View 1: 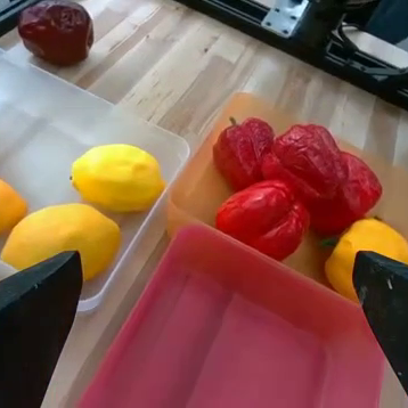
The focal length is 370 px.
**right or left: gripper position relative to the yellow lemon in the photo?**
right

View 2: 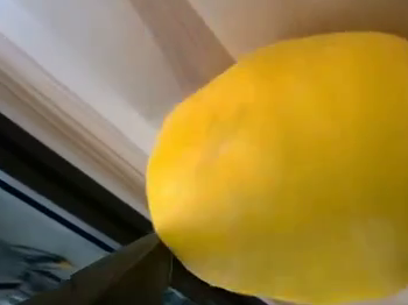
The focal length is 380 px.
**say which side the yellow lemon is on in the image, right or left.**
right

